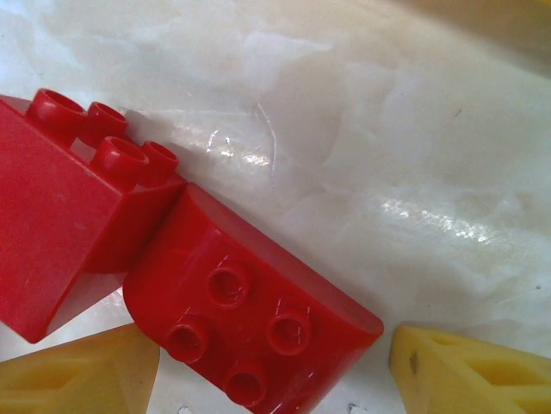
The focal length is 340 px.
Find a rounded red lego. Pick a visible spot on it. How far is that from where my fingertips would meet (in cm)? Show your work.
Where the fingertips would meet: pixel (277, 338), depth ≈ 9.3 cm
Rounded red lego: pixel (250, 319), depth ≈ 7.4 cm
Ahead = object depth − fingertip depth = 7.4 − 9.3 = -1.9 cm
Right of the fingertips ≈ -0.6 cm
Down from the fingertips ≈ -1.2 cm
Total distance = √(ahead² + right² + down²) = √((-1.9)² + (-0.6)² + (-1.2)²) = 2.3 cm
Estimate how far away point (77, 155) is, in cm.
6.1
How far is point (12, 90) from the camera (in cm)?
9.2
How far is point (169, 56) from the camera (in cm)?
8.6
